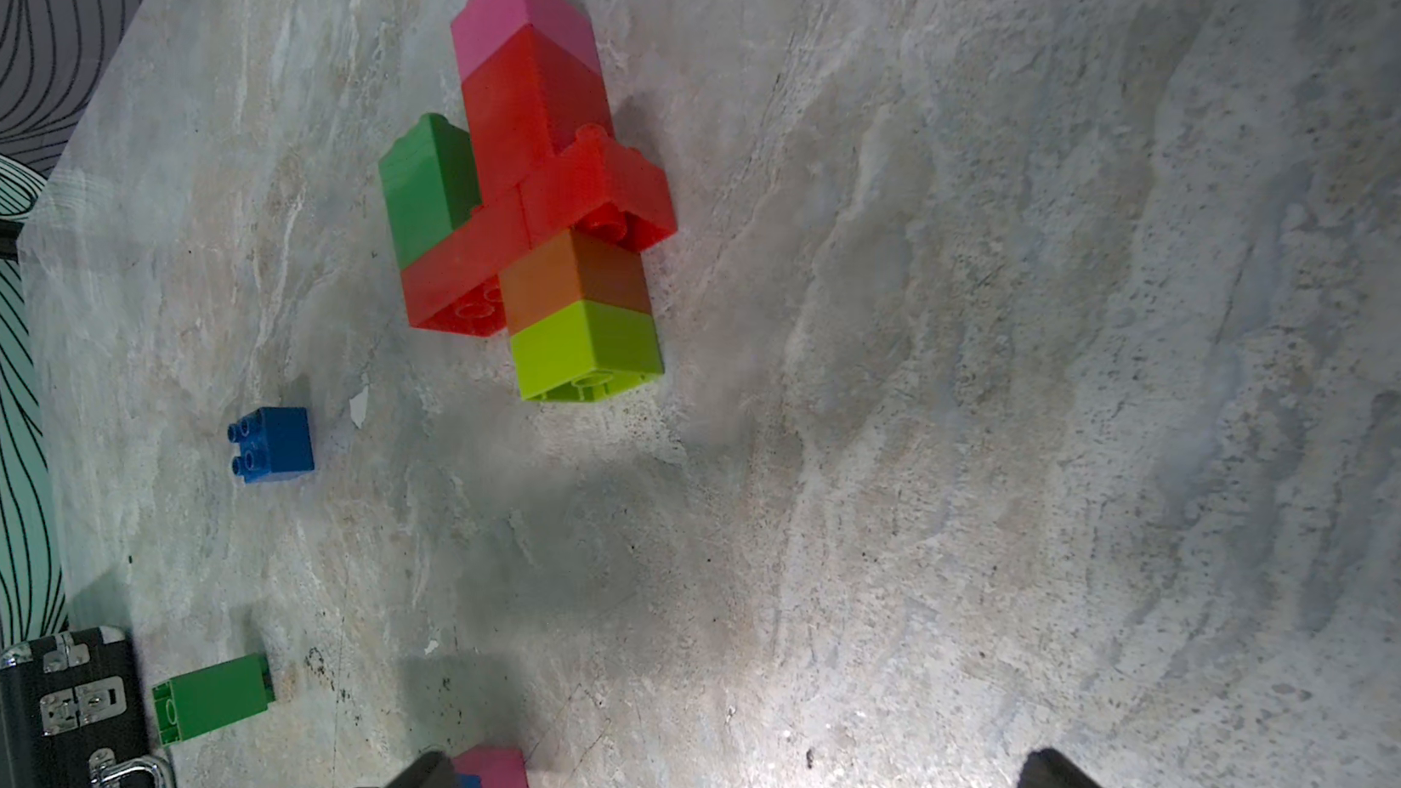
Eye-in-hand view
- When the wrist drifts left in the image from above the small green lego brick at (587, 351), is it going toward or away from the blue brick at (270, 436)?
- Toward.
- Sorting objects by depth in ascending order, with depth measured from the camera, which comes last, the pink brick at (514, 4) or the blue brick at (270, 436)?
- The blue brick.
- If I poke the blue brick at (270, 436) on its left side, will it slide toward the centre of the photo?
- Yes.
